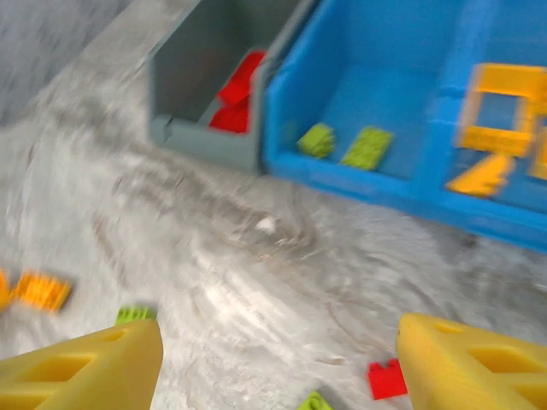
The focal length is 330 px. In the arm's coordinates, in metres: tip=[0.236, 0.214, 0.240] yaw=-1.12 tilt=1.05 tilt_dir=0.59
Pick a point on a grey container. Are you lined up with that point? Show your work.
Grey container: pixel (192, 63)
Spot straight below the gripper: (340, 393)
Error right in the image: about -0.134 m
Error up in the image: about 0.359 m
Image right, in the arm's axes = (cos(yaw), sin(yaw)) = (cos(-1.12), sin(-1.12)) = (0.436, -0.900)
Image up, in the arm's axes = (-sin(yaw), cos(yaw)) = (0.900, 0.436)
Move = error right * image right + error up * image up = -0.134 * (0.436, -0.900) + 0.359 * (0.900, 0.436) = (0.265, 0.277) m
New position = tip + move = (0.236, 0.214) + (0.265, 0.277) = (0.501, 0.491) m
Length of the move = sqrt(0.265^2 + 0.277^2) = 0.383 m
Lined up (within 0.02 m)? 0.383 >= 0.02, so no
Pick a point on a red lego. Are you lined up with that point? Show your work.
Red lego: pixel (386, 380)
Spot straight below the gripper: (340, 393)
Error right in the image: about 0.037 m
Error up in the image: about 0.006 m
Image right, in the arm's axes = (cos(yaw), sin(yaw)) = (cos(-1.12), sin(-1.12)) = (0.436, -0.900)
Image up, in the arm's axes = (-sin(yaw), cos(yaw)) = (0.900, 0.436)
Move = error right * image right + error up * image up = 0.037 * (0.436, -0.900) + 0.006 * (0.900, 0.436) = (0.022, -0.031) m
New position = tip + move = (0.236, 0.214) + (0.022, -0.031) = (0.258, 0.183) m
Length of the move = sqrt(0.022^2 + (-0.031)^2) = 0.038 m
Lined up (within 0.02 m)? 0.038 >= 0.02, so no
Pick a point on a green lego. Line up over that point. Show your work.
Green lego: pixel (367, 149)
Spot straight below the gripper: (340, 393)
Error right in the image: about 0.058 m
Error up in the image: about 0.224 m
Image right, in the arm's axes = (cos(yaw), sin(yaw)) = (cos(-1.12), sin(-1.12)) = (0.436, -0.900)
Image up, in the arm's axes = (-sin(yaw), cos(yaw)) = (0.900, 0.436)
Move = error right * image right + error up * image up = 0.058 * (0.436, -0.900) + 0.224 * (0.900, 0.436) = (0.227, 0.045) m
New position = tip + move = (0.236, 0.214) + (0.227, 0.045) = (0.463, 0.259) m
Length of the move = sqrt(0.227^2 + 0.045^2) = 0.231 m
Lined up before the move (within 0.02 m)? 0.231 >= 0.02, so no
